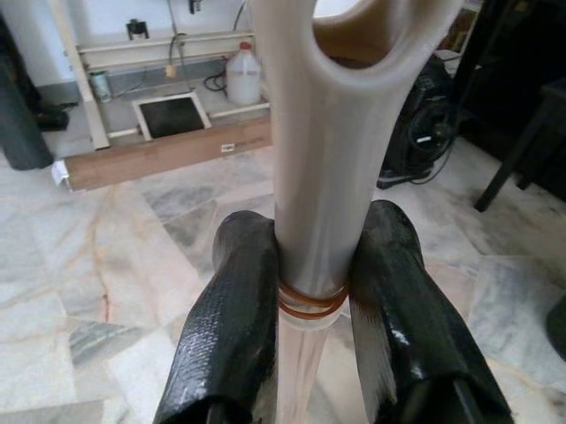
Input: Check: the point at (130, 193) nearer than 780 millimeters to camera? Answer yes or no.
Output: no
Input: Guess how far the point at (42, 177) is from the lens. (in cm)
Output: 118.4 centimeters
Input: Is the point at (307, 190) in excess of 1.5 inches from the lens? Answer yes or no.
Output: yes
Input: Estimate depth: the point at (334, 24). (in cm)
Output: 6.7 centimeters
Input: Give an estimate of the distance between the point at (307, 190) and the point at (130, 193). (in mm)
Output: 1213 millimeters
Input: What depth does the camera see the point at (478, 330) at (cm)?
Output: 92.5 centimeters
